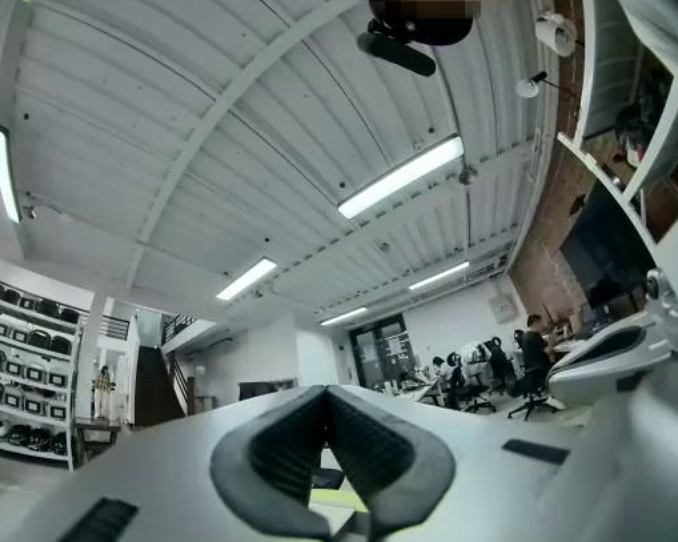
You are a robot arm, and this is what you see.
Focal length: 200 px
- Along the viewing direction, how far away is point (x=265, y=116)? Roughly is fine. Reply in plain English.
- It's 4 feet away.
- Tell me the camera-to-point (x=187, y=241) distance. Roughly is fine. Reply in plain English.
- Somewhere near 7 feet.
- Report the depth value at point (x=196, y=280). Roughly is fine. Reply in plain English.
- Close to 9 feet.
